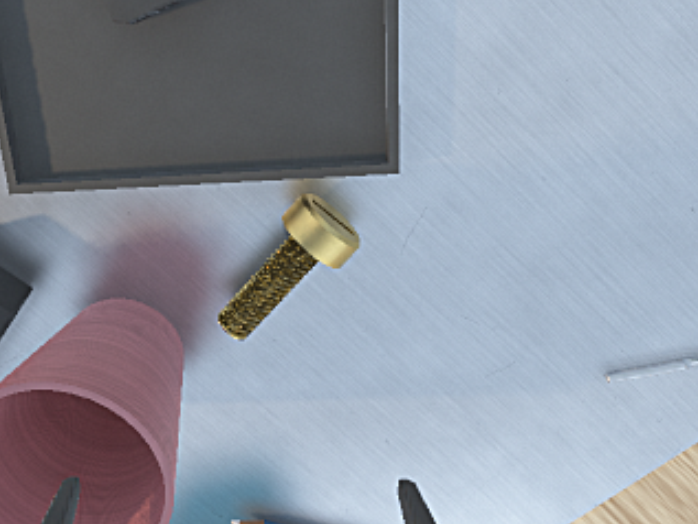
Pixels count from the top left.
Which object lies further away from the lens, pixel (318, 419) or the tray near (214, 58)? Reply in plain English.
Between the tray near (214, 58) and pixel (318, 419), the one that lies farther from the camera is pixel (318, 419).
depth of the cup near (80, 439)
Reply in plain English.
The cup near (80, 439) has a depth from the camera of 0.282m.
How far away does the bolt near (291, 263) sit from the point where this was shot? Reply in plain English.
The distance between the camera and the bolt near (291, 263) comes out to 0.265m.
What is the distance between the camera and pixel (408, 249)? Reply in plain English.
Seen from the camera, pixel (408, 249) lies at a depth of 0.288m.
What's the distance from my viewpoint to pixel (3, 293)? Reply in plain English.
Seen from the camera, pixel (3, 293) lies at a depth of 0.269m.
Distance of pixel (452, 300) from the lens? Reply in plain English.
The camera sees pixel (452, 300) at a depth of 0.298m.
